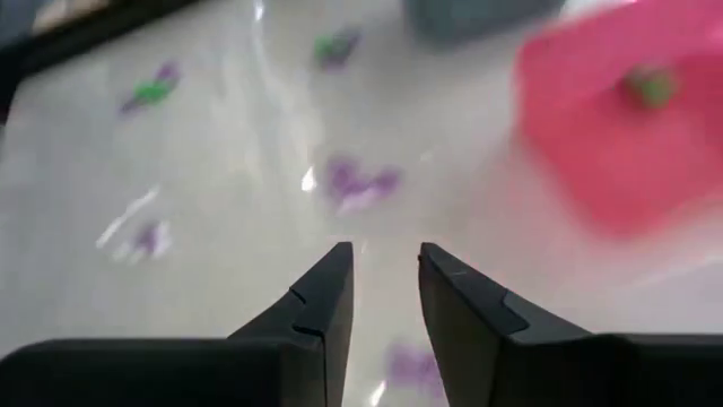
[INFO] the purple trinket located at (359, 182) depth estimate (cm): 27.7
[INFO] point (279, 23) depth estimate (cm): 40.0
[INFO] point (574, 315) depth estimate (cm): 20.3
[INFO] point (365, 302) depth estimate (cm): 23.3
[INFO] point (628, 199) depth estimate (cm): 22.5
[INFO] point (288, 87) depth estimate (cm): 34.7
